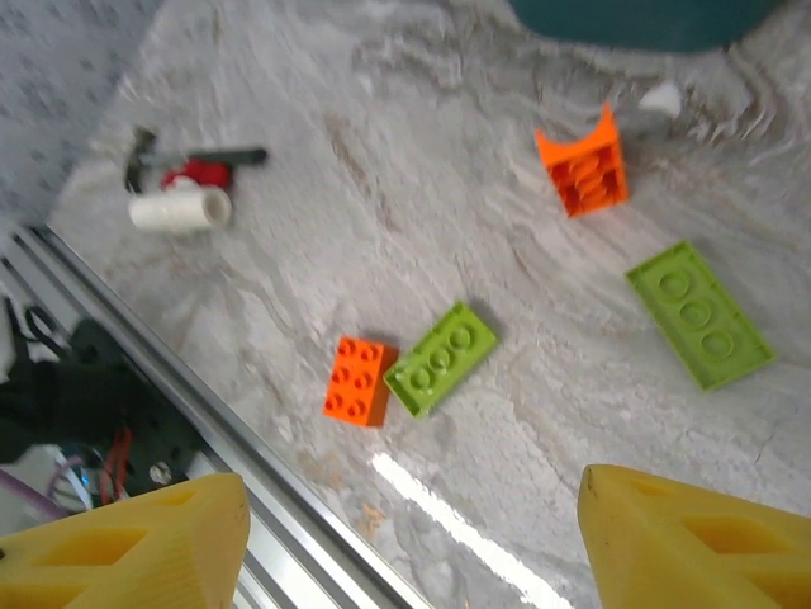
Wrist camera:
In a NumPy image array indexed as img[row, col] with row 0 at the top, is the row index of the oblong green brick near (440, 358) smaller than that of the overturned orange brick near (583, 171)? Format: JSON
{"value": "no"}

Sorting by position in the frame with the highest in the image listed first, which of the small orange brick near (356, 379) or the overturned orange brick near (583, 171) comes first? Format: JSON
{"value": "the overturned orange brick"}

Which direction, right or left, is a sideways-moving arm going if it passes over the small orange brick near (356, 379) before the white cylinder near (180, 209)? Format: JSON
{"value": "left"}

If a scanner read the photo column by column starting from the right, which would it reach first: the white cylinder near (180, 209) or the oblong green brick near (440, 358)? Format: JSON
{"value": "the oblong green brick"}

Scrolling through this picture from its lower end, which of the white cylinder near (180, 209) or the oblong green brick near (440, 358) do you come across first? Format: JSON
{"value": "the oblong green brick"}

